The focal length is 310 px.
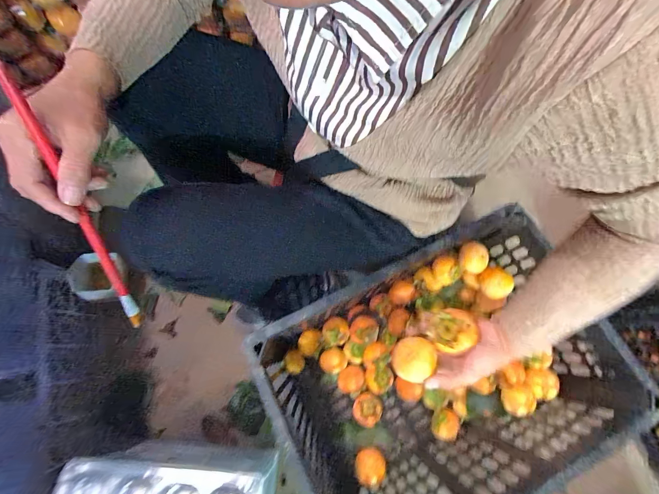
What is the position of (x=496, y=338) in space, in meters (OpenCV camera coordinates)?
(0.206, 0.114, 0.388)

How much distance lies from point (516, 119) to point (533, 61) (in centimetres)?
2.9

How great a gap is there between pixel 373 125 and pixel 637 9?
16.8 cm

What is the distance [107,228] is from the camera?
0.983 ft

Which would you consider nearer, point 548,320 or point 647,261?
point 647,261

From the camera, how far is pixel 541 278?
367mm

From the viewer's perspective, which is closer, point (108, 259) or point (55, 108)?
point (55, 108)

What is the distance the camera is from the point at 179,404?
25.11 inches

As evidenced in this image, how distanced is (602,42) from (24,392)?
74.8 centimetres

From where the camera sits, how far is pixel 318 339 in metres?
0.640

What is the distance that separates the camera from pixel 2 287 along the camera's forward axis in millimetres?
496

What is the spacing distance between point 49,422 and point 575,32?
2.540 feet

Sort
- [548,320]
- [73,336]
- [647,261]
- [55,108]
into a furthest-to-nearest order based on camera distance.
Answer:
1. [73,336]
2. [548,320]
3. [647,261]
4. [55,108]

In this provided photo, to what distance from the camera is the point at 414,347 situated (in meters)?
0.410

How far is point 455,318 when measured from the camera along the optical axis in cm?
40.3

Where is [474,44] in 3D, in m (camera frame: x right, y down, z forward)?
(0.077, -0.108, 0.168)

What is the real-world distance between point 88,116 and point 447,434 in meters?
0.713

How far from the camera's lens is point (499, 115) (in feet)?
0.578

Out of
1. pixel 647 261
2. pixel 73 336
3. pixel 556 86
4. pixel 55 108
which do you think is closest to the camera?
pixel 556 86

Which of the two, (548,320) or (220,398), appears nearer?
(548,320)

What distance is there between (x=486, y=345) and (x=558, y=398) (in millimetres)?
286

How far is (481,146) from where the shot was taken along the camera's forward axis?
0.202 metres

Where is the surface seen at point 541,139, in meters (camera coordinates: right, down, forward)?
(0.124, -0.063, 0.185)
